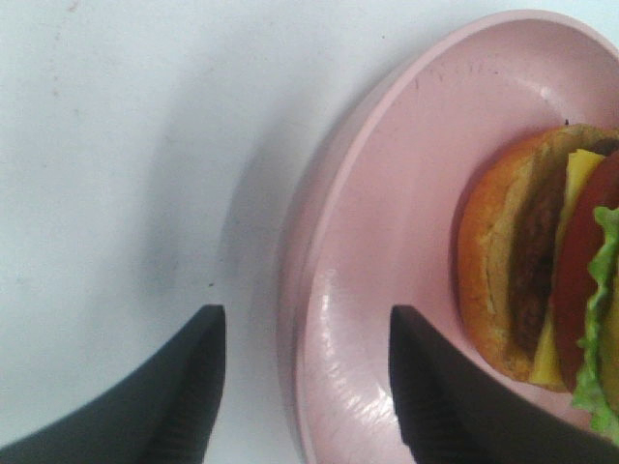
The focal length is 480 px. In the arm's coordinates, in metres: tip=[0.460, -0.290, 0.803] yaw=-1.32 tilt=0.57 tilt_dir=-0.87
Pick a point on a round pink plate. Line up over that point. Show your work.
Round pink plate: pixel (388, 241)
Where the gripper would land: (238, 292)
Error right in the picture ~ 0.057 m
Error up in the picture ~ 0.013 m
Picture right, in the arm's axes = (cos(yaw), sin(yaw)) = (cos(-1.32), sin(-1.32)) = (0.248, -0.969)
Picture up, in the arm's axes = (-sin(yaw), cos(yaw)) = (0.969, 0.248)
Move = error right * picture right + error up * picture up = 0.057 * (0.248, -0.969) + 0.013 * (0.969, 0.248) = (0.027, -0.052) m
Target = tip + move = (0.460, -0.290) + (0.027, -0.052) = (0.487, -0.342) m
Length of the move = sqrt(0.027**2 + (-0.052)**2) = 0.059 m
Lined up to begin with (within 0.02 m)? 0.059 >= 0.02, so no
